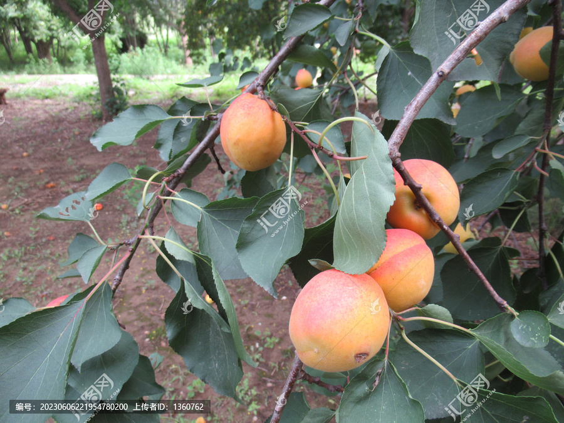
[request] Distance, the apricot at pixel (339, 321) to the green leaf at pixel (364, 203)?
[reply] 5.7 centimeters
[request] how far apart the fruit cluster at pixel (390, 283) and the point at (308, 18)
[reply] 19.7 centimeters
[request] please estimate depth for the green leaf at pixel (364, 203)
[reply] 19.2 centimeters
